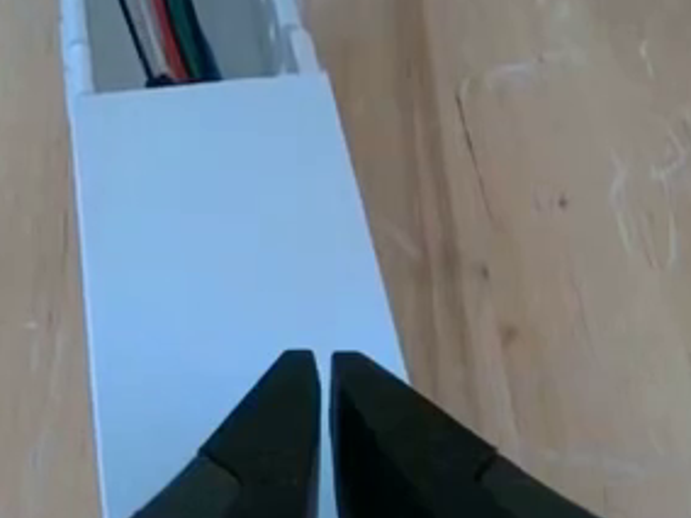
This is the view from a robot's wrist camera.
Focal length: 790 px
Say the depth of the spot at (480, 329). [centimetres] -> 19.2 centimetres
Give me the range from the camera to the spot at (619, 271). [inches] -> 8.1 inches
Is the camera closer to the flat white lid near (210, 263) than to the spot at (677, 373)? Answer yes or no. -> Yes
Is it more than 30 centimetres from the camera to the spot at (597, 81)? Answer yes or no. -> No
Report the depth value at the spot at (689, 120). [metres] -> 0.232 metres
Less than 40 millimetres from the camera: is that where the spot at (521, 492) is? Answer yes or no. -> No
